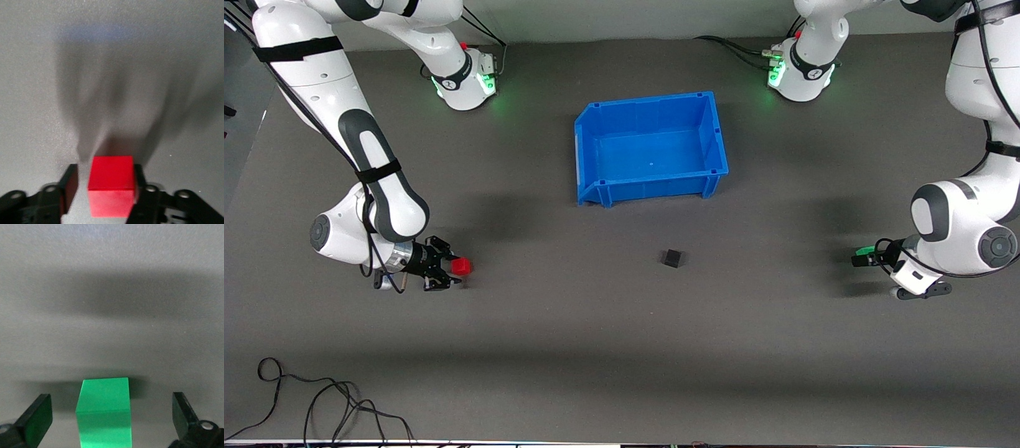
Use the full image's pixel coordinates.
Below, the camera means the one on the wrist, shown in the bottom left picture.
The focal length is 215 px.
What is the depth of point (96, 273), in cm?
13.6
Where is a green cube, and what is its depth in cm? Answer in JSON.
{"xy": [104, 420], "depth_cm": 13.8}
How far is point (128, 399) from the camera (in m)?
0.14
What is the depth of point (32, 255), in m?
0.13
